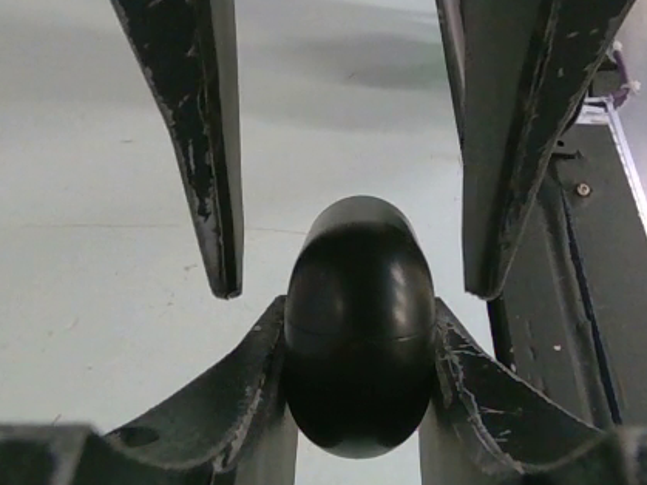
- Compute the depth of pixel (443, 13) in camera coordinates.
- 22.2 inches
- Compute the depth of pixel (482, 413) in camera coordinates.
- 3.3 inches
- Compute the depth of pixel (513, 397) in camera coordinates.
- 3.4 inches
